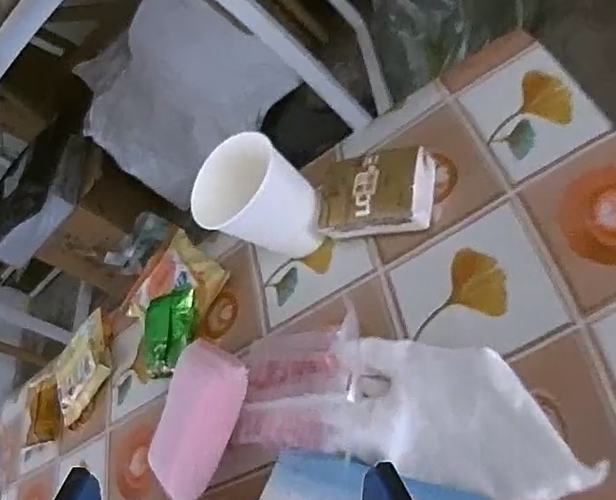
Work out how far the spot at <425, 493> is from the camera's viewpoint. Answer in a sentence.
=> The spot at <425, 493> has a depth from the camera of 22.4 cm.
Tell me: the spot at <296, 125> or the spot at <451, 159>, which is nearer the camera? Answer in a sentence.
=> Between the spot at <296, 125> and the spot at <451, 159>, the one more in the foreground is the spot at <451, 159>.
What's the distance from my viewpoint to the spot at <119, 153>? Answer in a sentence.
=> From the look of it, the spot at <119, 153> is 125.2 cm from the camera.
Which is nearest the camera out of the spot at <124, 135> and the spot at <363, 462>? Answer in a sentence.
=> Checking the spot at <124, 135> against the spot at <363, 462>, the one with less depth is the spot at <363, 462>.
